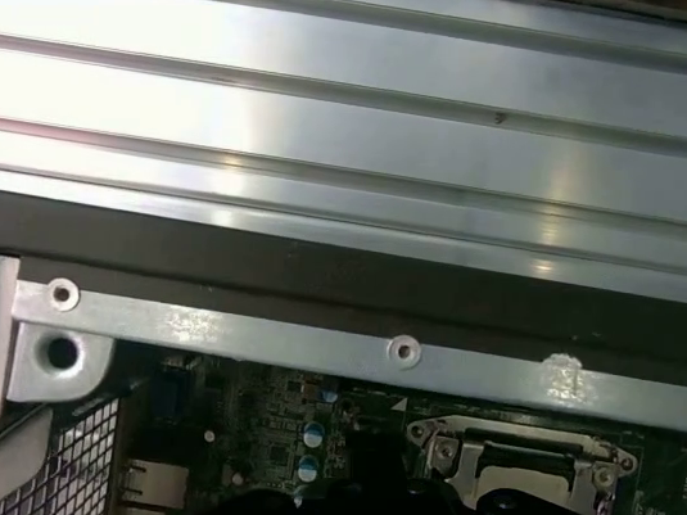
The 3D distance between pixel <35, 63> and pixel <597, 428> comes to 30.7 centimetres.
The 3D distance between pixel <447, 496> and pixel <456, 235> comes to 15.4 centimetres.
The 3D distance between pixel <487, 387> and pixel <599, 469> comes to 18.6 centimetres.
Pixel <556, 272> lies at roughly 24.5 centimetres from the camera.
